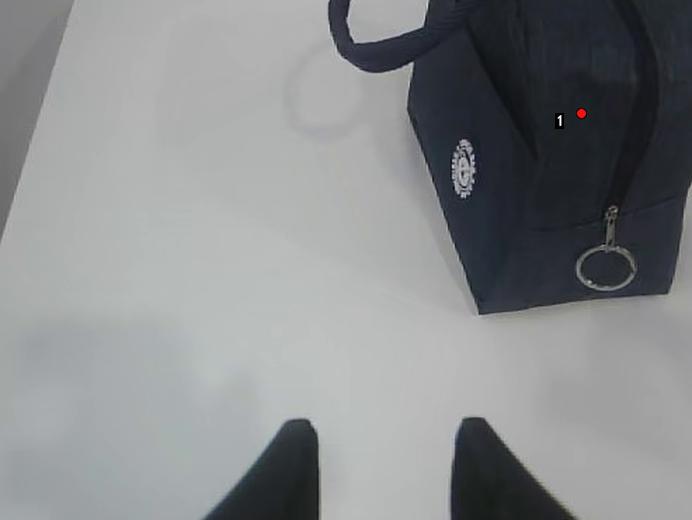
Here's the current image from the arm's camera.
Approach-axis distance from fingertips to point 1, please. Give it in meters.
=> 0.223 m.
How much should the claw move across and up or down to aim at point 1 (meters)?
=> Jog 0.091 m to the right and 0.036 m up.
